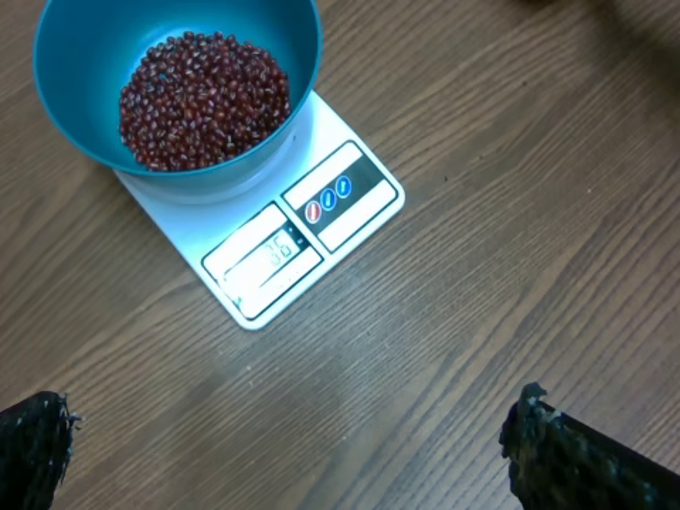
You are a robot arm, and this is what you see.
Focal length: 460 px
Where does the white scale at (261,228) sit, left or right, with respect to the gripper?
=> left
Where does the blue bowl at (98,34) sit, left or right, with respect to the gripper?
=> left
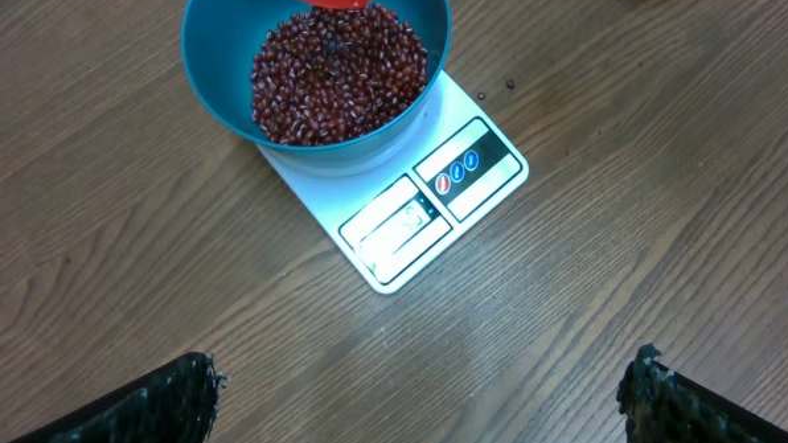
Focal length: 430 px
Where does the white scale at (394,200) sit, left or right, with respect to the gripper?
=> left
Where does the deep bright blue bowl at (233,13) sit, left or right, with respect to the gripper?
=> left
